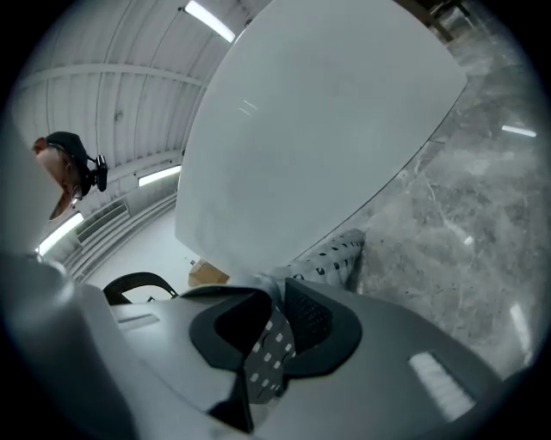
- How far into the scene is the point at [318, 119], counting from the camera? Tell me briefly.
- Roughly 26.1 centimetres from the viewpoint.
- Which sits closer to the camera, the spot at [317, 129] or the spot at [284, 212], in this frame? Tell me briefly.
- Looks like the spot at [317, 129].
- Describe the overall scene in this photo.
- A wide-angle, tilted view shows a large white panel or tabletop above a shiny grey floor, with grey and black gripper parts in the foreground. A person wearing a dark cap is at the left, beneath a white ceiling with bright strip lights. A patterned fabric item with small dark marks lies near the gripper.
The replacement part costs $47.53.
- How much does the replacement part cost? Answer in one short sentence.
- The replacement part costs $47.53.
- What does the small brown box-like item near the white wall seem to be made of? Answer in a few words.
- Cardboard, by the look of it
- How far into the scene is the spot at [202, 145], counting from the camera? Tell me briefly.
- 34.5 centimetres from the camera.
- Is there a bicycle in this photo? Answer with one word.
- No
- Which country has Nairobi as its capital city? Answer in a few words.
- Kenya, in East Africa
- Range to the spot at [259, 118]? Answer in a sentence.
- It's about 28.4 centimetres away.
